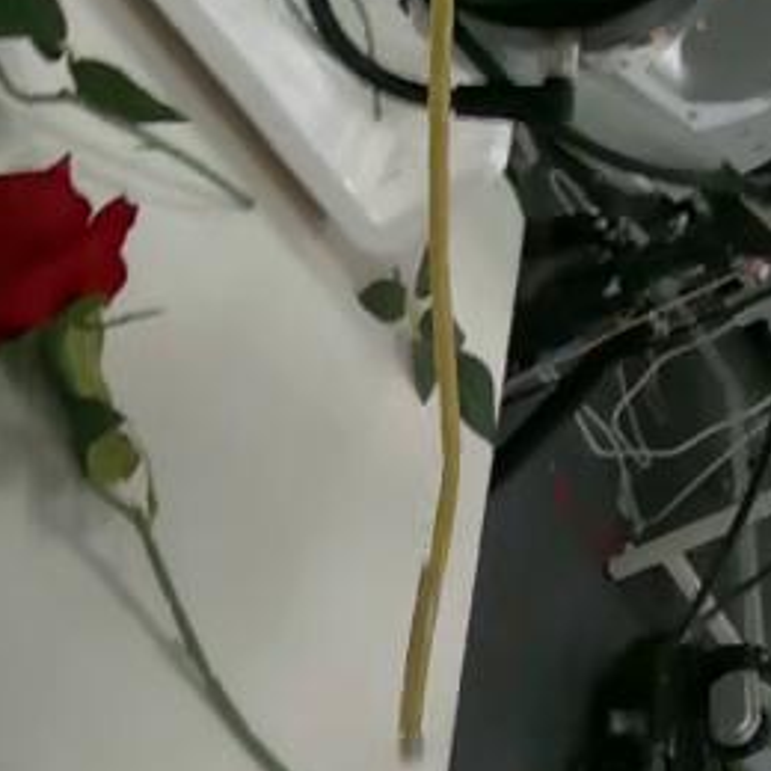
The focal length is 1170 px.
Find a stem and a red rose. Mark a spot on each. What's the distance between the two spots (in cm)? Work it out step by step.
Stem: pixel (140, 523), depth ≈ 46.3 cm
Red rose: pixel (10, 253), depth ≈ 41.7 cm
Offset in the image plane ≈ 10.5 cm
Depth offset = 46.3 - 41.7 = 4.6 cm
Straight-line distance = √(offset in the image plane² + depth offset²) = √(10.5² + 4.6²) = 11.5 cm
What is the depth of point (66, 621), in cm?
43.2
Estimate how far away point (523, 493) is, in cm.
280.5
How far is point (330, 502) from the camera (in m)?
0.614
